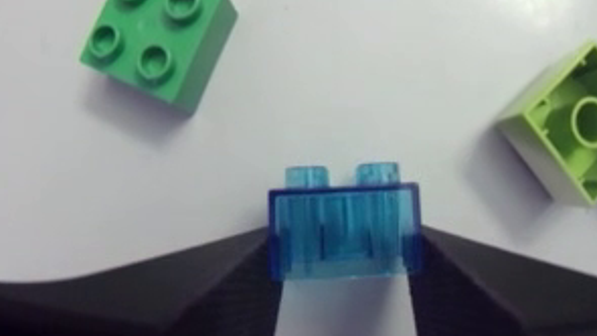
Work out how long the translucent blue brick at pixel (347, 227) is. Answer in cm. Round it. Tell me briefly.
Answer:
About 3 cm, I think.
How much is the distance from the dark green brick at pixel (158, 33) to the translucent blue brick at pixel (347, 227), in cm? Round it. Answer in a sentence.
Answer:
They're about 7 cm apart.
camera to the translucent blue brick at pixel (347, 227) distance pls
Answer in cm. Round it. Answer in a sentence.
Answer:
It's roughly 9 cm from the lens.
